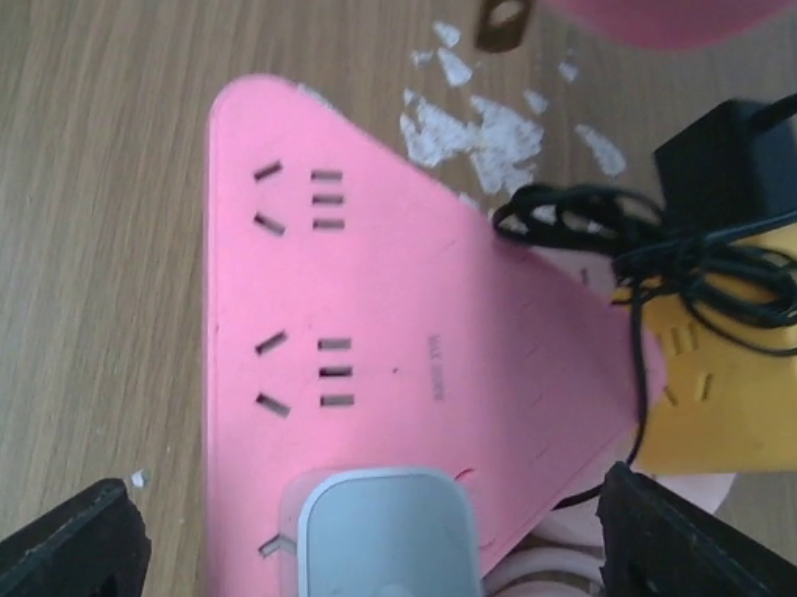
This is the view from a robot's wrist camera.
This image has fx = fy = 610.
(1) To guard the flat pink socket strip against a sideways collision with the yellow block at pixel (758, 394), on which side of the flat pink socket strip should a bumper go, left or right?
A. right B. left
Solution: A
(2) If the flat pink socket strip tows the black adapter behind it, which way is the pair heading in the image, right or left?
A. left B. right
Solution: A
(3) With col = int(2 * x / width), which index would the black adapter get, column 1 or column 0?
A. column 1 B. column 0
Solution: A
